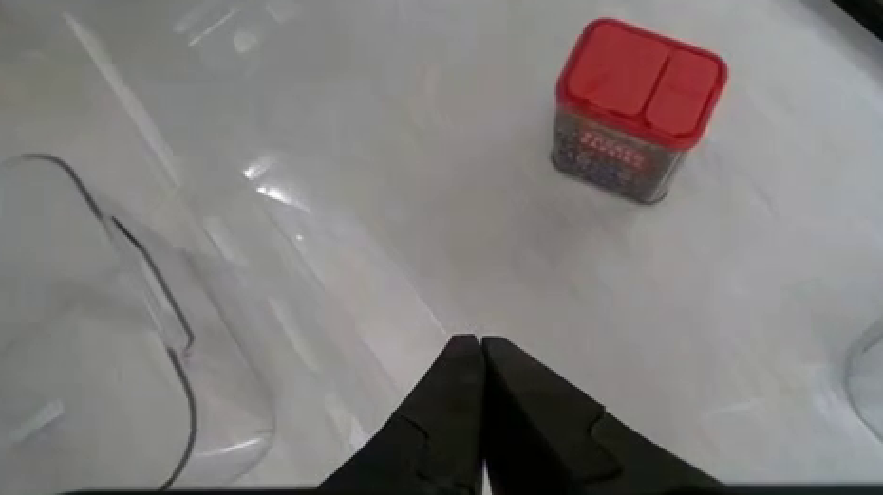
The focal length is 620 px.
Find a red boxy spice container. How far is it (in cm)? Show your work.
Position in the image: (640, 82)
Edges: (560, 81), (699, 136)
Apparent size = sqrt((699 - 560)^2 + (136 - 81)^2) = 149 px
Real size ≈ 6.4 cm
Depth = focal length * real size / apparent size = 620 * 6.4 / 149 = 26.6 cm
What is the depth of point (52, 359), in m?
0.37
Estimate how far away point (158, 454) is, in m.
0.34
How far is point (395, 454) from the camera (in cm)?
6.4
